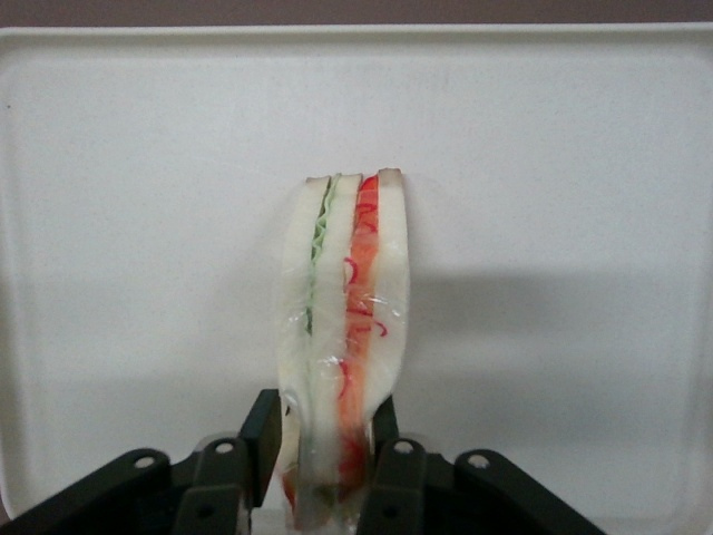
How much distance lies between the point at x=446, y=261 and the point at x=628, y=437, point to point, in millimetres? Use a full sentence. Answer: The point at x=446, y=261 and the point at x=628, y=437 are 136 mm apart.
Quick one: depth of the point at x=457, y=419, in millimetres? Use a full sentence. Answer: The distance from the camera to the point at x=457, y=419 is 228 mm.
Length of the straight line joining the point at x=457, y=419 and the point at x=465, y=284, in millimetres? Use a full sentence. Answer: The Euclidean distance from the point at x=457, y=419 to the point at x=465, y=284 measures 72 mm.
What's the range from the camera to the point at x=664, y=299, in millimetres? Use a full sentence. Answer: Along the camera's viewing axis, the point at x=664, y=299 is 215 mm out.
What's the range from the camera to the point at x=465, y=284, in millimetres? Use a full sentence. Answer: Relative to the camera, the point at x=465, y=284 sits at a depth of 218 mm.
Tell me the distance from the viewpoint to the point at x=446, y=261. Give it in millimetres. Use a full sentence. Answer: The estimated depth of the point at x=446, y=261 from the camera is 216 mm.
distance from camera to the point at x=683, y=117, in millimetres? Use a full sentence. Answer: The camera is separated from the point at x=683, y=117 by 203 mm.
